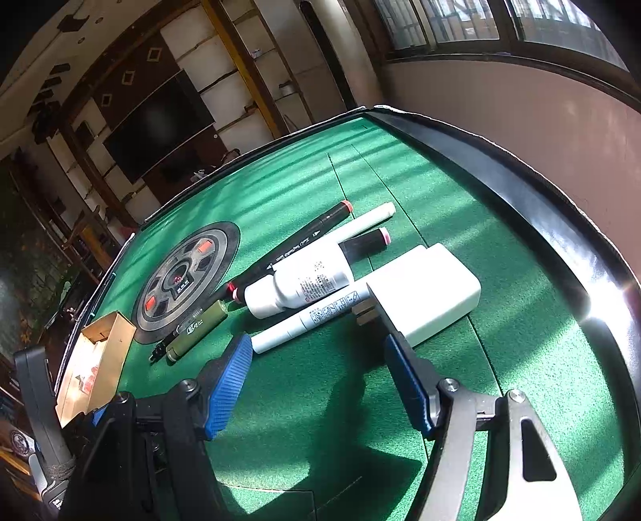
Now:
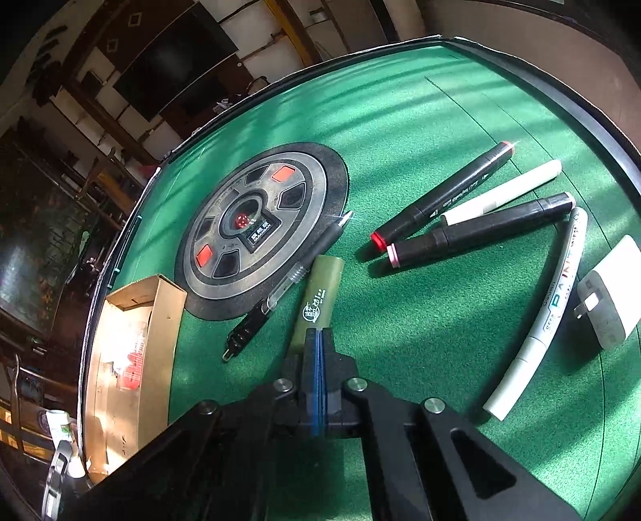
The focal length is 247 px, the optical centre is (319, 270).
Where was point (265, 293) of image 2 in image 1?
[177, 324]
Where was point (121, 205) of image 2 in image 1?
[101, 263]
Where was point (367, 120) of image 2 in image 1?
[267, 201]
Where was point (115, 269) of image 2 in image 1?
[91, 313]
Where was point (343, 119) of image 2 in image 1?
[253, 201]
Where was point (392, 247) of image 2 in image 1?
[235, 290]
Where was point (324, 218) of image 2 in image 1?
[216, 276]
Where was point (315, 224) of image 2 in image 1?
[210, 280]
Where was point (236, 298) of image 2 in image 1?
[162, 329]
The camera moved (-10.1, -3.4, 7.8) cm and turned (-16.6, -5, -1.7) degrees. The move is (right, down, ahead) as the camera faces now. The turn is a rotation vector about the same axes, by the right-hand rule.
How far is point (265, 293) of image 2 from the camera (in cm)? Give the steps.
Same point in image 1: (177, 324)
Lens distortion: too large to triangulate
Estimated depth ≈ 18.8 cm
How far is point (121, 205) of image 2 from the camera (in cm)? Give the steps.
Same point in image 1: (101, 263)
Lens distortion: too large to triangulate
Estimated depth ≈ 109.3 cm
